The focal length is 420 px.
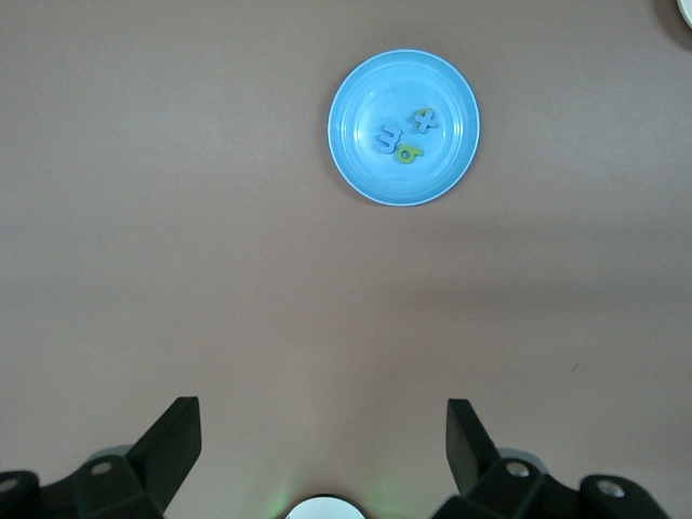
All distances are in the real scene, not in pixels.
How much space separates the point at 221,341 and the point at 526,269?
0.473 meters

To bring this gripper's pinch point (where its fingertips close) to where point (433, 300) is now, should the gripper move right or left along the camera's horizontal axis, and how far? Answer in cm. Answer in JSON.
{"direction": "right", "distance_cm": 13.5}

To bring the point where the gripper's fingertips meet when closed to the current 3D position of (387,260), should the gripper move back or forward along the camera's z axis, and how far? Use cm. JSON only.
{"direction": "forward", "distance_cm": 45.1}

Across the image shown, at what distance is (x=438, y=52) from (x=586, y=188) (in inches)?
11.01

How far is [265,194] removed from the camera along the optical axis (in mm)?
600

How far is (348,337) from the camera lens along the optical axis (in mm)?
643

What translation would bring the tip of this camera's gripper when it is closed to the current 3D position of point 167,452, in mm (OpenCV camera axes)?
(-44, -6, -41)

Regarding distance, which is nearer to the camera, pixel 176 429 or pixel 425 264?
pixel 176 429

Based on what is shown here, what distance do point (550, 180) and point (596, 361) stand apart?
291 millimetres

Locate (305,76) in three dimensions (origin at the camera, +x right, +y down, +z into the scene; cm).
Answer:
(-6.0, -25.4, 56.5)

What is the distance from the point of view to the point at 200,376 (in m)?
0.663

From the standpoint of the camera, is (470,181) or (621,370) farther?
(621,370)

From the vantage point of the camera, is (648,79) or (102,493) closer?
(102,493)

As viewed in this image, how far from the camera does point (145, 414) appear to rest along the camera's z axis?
0.681 m

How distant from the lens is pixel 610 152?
575 mm

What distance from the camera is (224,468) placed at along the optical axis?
2.289ft

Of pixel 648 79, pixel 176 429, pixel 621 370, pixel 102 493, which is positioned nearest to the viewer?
pixel 102 493

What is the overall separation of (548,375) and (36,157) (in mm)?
829

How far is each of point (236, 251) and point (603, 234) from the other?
0.534 metres

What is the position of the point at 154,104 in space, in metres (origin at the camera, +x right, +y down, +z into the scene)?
(-0.271, -0.222, 0.578)

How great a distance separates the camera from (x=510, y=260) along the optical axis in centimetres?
61.0

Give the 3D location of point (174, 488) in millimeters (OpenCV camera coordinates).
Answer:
(-55, 71, 131)

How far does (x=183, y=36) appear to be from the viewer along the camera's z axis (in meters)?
0.558

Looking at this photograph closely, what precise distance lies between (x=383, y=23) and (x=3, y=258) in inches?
25.72

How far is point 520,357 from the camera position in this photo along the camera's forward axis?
642 millimetres

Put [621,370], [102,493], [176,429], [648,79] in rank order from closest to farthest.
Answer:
[102,493] → [176,429] → [648,79] → [621,370]

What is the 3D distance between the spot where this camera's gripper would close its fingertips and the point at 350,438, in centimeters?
56.1
